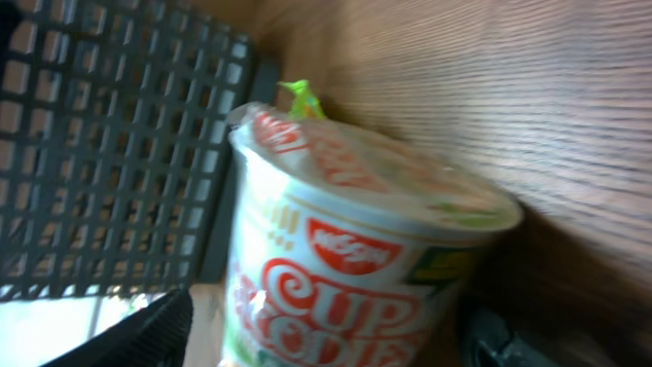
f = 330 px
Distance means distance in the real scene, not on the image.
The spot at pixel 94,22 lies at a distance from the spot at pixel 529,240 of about 15 inches.
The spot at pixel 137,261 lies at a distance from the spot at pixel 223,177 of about 5 inches.
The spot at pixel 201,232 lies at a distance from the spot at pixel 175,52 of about 8 inches.
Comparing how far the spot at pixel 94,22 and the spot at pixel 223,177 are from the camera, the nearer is the spot at pixel 94,22.
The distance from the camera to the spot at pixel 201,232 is 16 inches.
